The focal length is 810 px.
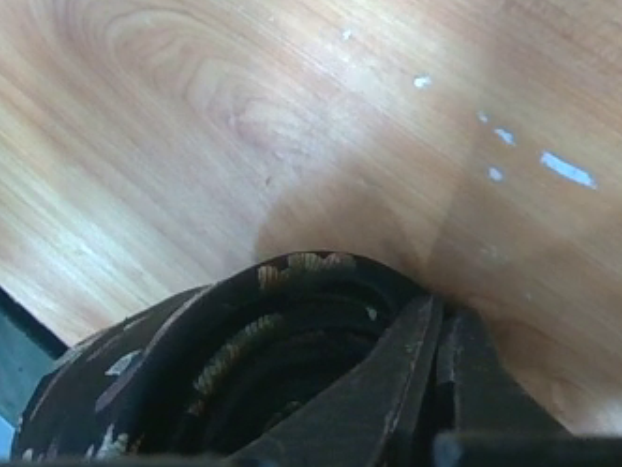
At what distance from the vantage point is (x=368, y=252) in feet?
0.519

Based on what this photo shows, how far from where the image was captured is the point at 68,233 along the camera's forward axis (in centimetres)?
26.0

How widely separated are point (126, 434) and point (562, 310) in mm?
69

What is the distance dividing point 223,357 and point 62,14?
0.093m

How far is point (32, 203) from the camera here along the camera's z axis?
0.864ft

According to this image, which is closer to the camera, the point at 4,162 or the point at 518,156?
the point at 518,156

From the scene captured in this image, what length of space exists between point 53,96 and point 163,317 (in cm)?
9.3

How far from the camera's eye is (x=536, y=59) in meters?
0.105

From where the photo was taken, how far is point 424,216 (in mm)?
140

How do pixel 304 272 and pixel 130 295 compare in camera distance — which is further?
pixel 130 295

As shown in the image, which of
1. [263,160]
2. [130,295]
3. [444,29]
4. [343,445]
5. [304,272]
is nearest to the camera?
[343,445]

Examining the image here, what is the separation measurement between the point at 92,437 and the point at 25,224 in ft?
0.540

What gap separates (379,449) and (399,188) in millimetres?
66

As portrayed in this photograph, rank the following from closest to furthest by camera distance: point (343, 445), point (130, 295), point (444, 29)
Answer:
point (343, 445) < point (444, 29) < point (130, 295)

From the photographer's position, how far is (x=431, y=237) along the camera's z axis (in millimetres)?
142

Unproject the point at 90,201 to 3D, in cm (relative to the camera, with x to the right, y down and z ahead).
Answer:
(-5.8, -0.9, 23.5)

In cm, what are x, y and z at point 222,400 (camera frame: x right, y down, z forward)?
(-1.4, 2.7, 13.6)

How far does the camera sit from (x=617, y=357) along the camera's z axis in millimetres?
126

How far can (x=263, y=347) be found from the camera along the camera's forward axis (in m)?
0.139

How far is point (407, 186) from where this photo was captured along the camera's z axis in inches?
5.47

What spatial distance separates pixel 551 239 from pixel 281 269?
4.6cm

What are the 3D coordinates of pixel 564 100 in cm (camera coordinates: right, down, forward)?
(3.5, -1.8, 10.6)

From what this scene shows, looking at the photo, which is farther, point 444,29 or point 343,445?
point 444,29
